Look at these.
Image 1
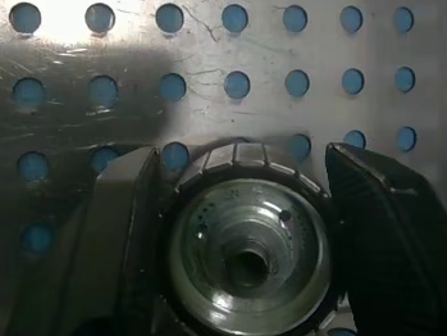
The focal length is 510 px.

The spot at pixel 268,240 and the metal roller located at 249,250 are 0.4 centimeters apart.
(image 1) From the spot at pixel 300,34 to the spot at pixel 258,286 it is 6.2 centimeters.
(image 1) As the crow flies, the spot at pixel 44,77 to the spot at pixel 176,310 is 5.6 centimeters.
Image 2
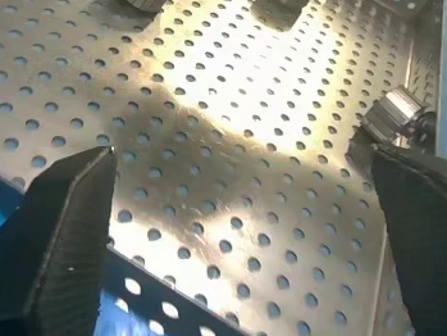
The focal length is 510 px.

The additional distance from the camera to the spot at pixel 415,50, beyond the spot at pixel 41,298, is 35.5 centimeters.
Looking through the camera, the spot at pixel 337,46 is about 38.6 centimeters away.
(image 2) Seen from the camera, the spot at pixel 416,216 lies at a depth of 8.8 centimeters.
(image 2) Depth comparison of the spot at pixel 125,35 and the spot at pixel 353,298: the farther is the spot at pixel 125,35.
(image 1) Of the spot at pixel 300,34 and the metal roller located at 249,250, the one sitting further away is the spot at pixel 300,34.
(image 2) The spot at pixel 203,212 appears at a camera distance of 23.9 centimeters.
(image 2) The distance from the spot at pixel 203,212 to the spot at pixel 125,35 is 12.4 centimeters.
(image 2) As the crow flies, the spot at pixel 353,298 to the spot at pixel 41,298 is 20.2 centimeters.
